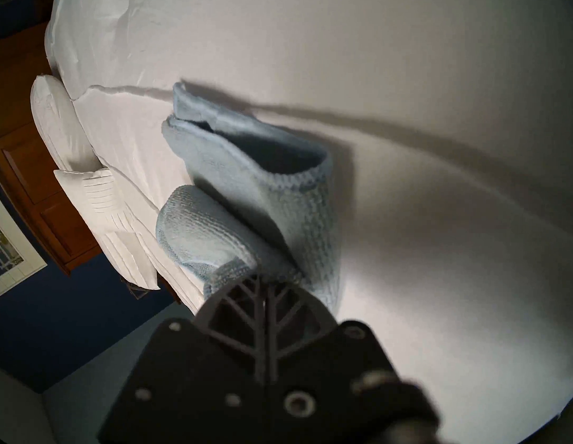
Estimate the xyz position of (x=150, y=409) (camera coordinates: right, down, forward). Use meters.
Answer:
(-0.028, 0.040, 0.047)

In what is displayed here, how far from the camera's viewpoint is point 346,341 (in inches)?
2.89

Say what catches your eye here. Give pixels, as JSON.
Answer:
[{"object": "blue towel", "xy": [257, 188]}]

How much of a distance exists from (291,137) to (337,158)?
19 mm

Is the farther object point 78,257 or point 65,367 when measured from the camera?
point 65,367

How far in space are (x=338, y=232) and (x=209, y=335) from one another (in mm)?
57

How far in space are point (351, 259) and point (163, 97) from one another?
17.2 centimetres

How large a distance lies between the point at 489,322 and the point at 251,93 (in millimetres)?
113

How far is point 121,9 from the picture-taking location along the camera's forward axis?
0.164 metres

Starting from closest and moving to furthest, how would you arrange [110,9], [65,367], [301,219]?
[301,219], [110,9], [65,367]

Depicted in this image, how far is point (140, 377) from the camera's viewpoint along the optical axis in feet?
0.180

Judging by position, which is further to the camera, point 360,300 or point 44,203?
point 44,203

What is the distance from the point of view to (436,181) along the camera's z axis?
0.063m

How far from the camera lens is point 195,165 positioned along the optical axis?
6.25 inches

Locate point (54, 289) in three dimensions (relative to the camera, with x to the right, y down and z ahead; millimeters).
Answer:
(-1812, 560, 1684)

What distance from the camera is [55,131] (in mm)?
830

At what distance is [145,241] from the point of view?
102.2 cm

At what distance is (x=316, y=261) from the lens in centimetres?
10.7
